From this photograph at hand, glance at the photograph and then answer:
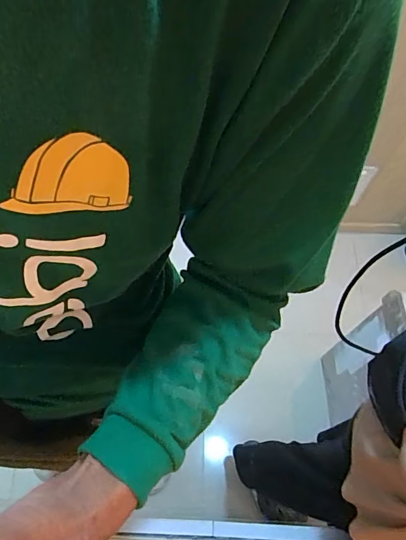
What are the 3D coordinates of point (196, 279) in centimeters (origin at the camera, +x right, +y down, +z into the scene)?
(-0.7, 1.0, 34.6)

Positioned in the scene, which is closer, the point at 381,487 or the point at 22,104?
the point at 22,104

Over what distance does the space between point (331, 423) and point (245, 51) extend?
1.37m

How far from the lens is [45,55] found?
15.8 cm

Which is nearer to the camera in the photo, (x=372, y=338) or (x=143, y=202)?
(x=143, y=202)

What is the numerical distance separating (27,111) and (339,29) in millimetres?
122

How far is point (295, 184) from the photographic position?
25.5 cm

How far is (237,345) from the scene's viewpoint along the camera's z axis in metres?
0.32

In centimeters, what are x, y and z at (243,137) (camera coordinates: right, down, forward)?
(1.8, -6.1, 21.1)

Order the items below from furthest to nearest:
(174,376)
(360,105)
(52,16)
(174,376), (360,105), (52,16)

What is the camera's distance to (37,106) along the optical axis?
0.555 feet

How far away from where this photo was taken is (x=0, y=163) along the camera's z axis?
18.0cm

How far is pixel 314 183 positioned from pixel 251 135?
0.06 m

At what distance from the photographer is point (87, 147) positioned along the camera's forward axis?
0.627ft

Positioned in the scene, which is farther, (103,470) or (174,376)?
(174,376)

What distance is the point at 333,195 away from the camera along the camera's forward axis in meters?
0.26

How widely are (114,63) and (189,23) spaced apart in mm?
31

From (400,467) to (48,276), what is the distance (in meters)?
0.41

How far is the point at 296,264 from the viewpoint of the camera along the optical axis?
297 millimetres

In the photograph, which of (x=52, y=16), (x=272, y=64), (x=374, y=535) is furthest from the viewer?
(x=374, y=535)

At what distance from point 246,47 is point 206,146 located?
49mm

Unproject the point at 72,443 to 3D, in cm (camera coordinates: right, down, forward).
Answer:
(-14.1, 18.7, 41.6)

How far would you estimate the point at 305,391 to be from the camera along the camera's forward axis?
71.22 inches
